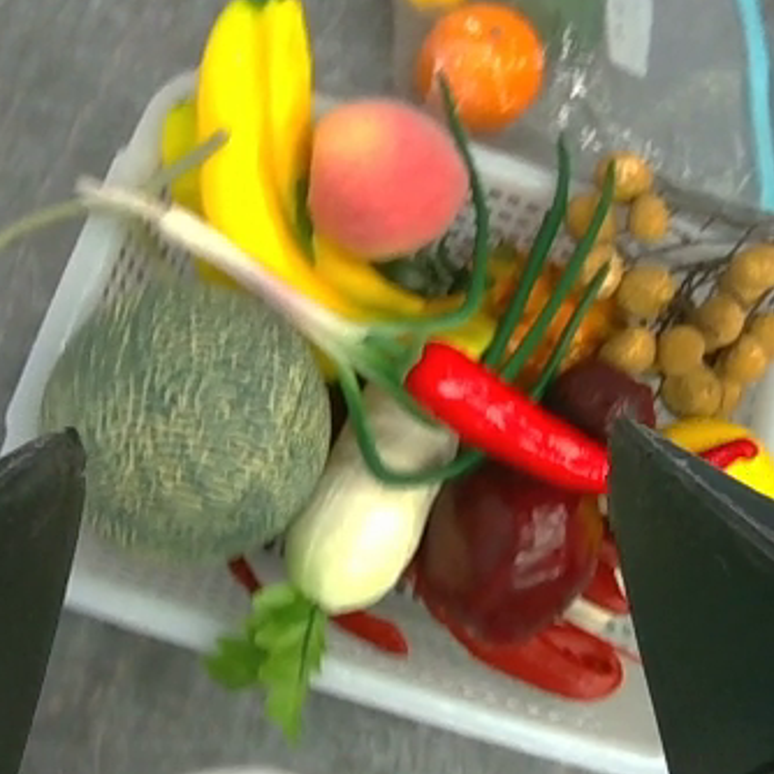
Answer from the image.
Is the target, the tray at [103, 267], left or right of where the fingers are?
Left
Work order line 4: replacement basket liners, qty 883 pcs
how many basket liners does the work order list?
The work order lists 883 pcs.
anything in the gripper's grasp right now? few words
nothing clearly gripped
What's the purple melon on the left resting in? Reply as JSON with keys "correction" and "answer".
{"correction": "the melon is green, not purple", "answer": "a white plastic basket"}
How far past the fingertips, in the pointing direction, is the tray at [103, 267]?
Approximately 8.3 inches
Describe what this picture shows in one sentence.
A gripper's two dark jaws frame a white plastic basket full of assorted fruit and vegetables, including bananas, a peach, a melon and red peppers, on a grey surface.
